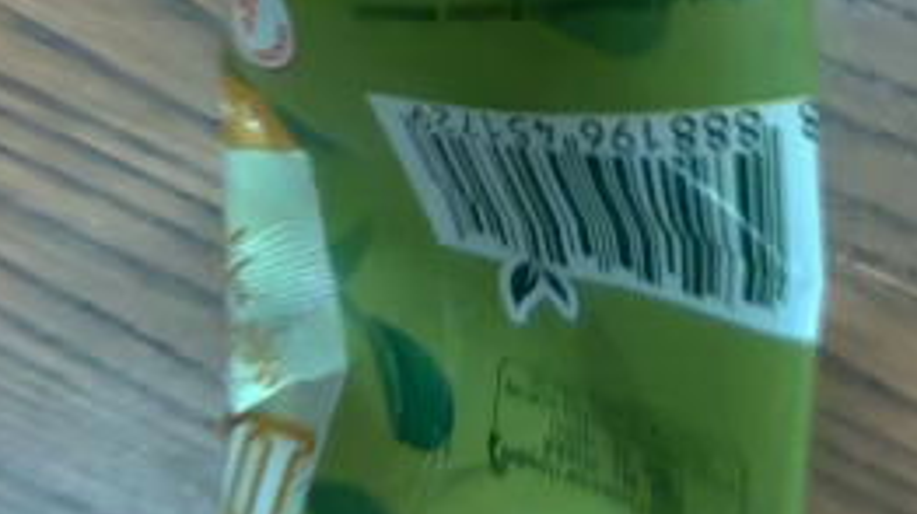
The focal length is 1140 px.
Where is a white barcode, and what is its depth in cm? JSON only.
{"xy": [659, 201], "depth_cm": 9.1}
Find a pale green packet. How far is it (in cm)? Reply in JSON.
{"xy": [526, 61], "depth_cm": 9.1}
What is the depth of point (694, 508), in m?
0.10
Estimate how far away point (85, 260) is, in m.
0.15
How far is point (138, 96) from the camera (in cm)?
14.2
